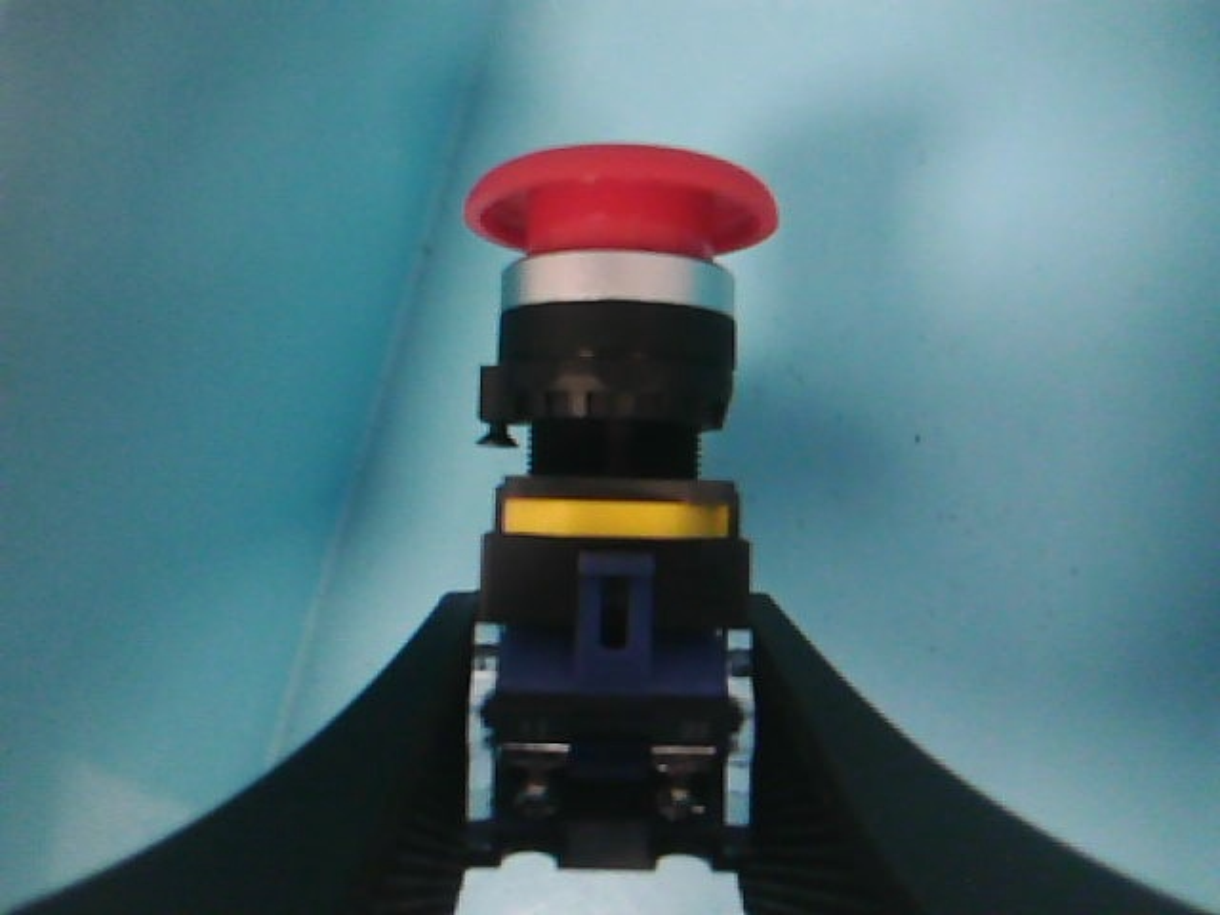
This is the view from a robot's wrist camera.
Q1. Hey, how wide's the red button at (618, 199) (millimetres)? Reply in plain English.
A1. From the image, the width of the red button at (618, 199) is estimated at 12 millimeters.

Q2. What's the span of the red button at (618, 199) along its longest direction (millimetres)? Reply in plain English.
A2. At its longest, the red button at (618, 199) measures roughly 37 millimeters.

